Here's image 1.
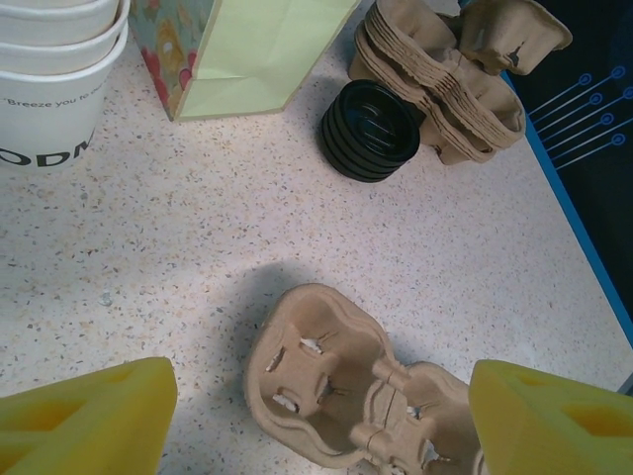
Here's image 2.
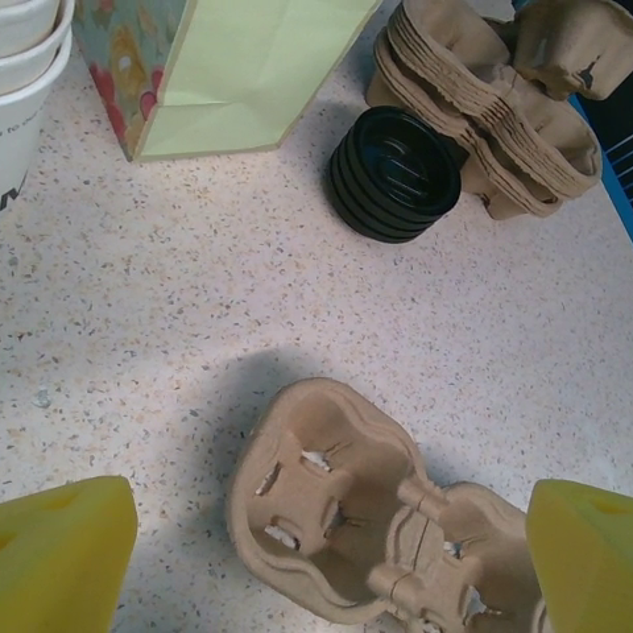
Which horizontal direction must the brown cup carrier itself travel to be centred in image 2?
left
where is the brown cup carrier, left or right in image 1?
right
